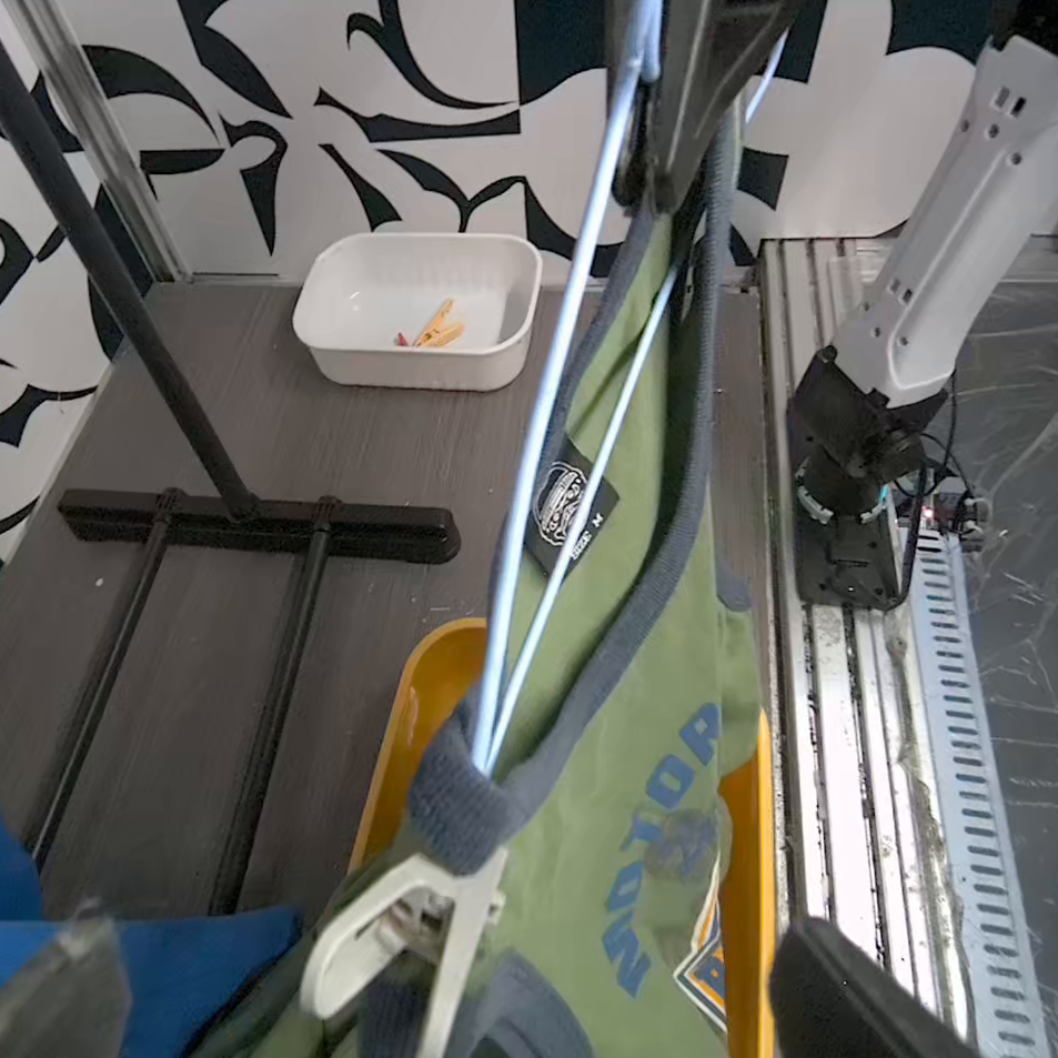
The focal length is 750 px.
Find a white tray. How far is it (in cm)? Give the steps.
Position in the image: (422, 362)
Endpoints: (296, 305), (535, 315)
Apparent size = √((535 - 296)² + (315 - 305)²) = 239 px
Physical size ≈ 25.2 cm
Distance = focal length × physical size / apparent size = 750 × 25.2 / 239 = 79.1 cm
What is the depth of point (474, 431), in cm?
73.1
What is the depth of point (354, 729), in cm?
59.0
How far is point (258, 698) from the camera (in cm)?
61.6
